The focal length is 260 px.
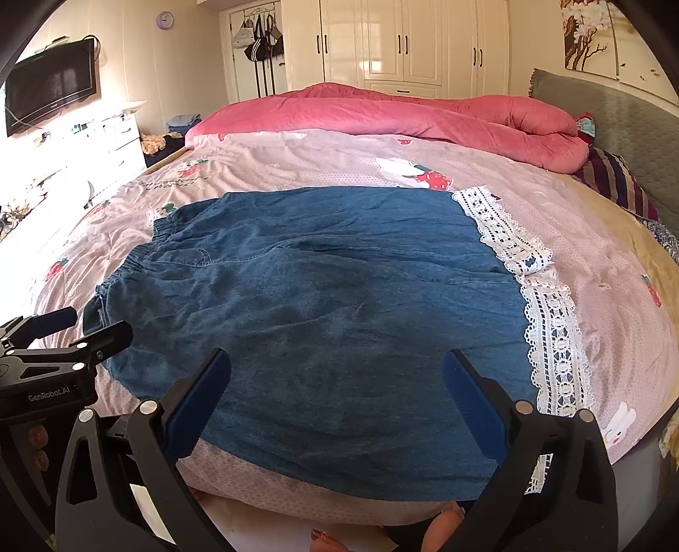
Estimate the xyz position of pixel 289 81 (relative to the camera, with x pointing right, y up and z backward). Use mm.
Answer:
(-498, 2084, -2122)

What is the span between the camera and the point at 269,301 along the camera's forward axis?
0.216 meters

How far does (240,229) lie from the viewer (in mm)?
304

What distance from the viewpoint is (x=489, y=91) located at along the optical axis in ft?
6.091

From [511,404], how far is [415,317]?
0.443 ft

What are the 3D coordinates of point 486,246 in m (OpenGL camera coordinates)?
(0.174, 0.039, -0.268)

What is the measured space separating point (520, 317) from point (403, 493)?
16.4 centimetres

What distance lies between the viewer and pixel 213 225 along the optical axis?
31.6 cm

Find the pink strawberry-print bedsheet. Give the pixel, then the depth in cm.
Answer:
(297, 161), 52.1 cm

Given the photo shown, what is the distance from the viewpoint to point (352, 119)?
2.184 ft

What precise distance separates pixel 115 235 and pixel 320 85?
1502mm

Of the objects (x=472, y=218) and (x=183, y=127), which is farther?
(x=183, y=127)

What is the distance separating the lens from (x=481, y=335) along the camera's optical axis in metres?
0.180

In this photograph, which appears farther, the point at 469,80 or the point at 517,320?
the point at 469,80

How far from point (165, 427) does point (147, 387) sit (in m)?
0.149

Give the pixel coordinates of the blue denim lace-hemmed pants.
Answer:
(323, 289)

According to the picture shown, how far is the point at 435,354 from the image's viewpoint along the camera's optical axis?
17.3 cm

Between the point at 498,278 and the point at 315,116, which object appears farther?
the point at 315,116

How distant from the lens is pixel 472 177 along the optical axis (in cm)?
44.3
